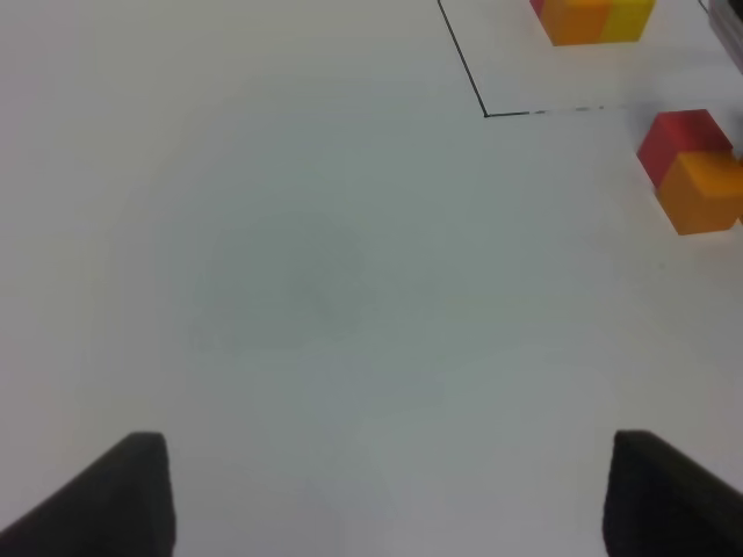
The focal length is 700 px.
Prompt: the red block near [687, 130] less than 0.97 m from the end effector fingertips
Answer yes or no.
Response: Yes

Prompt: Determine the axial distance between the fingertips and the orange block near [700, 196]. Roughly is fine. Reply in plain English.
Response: Along the tool axis, the orange block near [700, 196] sits beyond the tool tip by 33 cm.

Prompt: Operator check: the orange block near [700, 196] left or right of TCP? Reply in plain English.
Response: Measured against the claw, the orange block near [700, 196] lies right.

